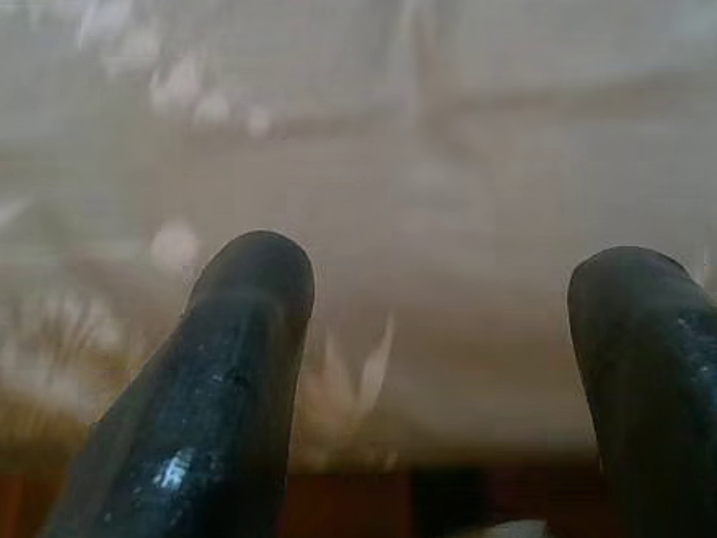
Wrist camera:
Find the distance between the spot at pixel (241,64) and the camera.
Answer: about 0.268 m
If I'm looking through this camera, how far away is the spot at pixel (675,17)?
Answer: about 0.259 m
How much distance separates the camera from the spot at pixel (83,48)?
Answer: about 0.274 m
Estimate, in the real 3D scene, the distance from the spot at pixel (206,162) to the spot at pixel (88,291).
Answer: about 0.068 m
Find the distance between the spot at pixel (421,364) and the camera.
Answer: about 0.262 m
